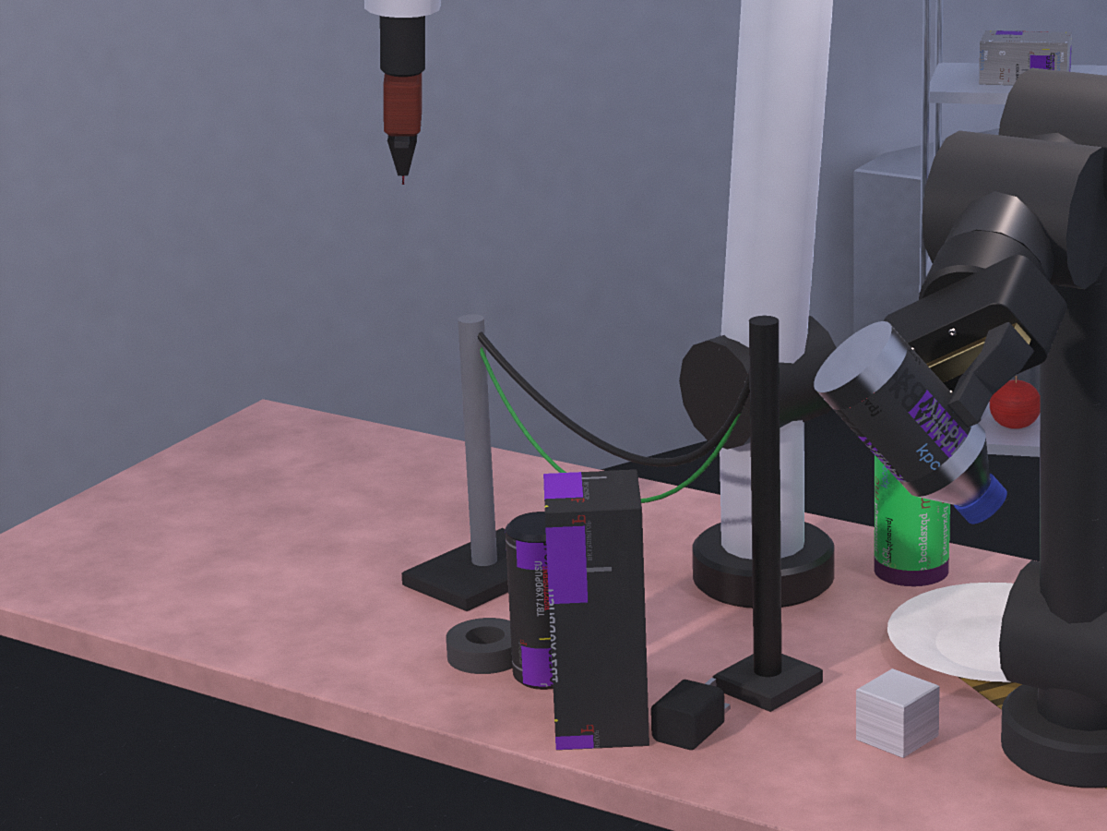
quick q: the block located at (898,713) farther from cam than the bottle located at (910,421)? Yep.
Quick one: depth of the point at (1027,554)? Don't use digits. Four hundred twenty centimetres.
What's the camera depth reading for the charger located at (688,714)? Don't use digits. One hundred eighty-nine centimetres.
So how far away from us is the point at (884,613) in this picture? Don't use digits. Two hundred eleven centimetres.
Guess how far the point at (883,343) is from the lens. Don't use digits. One hundred forty-eight centimetres.
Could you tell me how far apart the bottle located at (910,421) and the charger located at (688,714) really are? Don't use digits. Forty-seven centimetres.
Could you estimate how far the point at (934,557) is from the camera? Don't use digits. Two hundred fifteen centimetres.
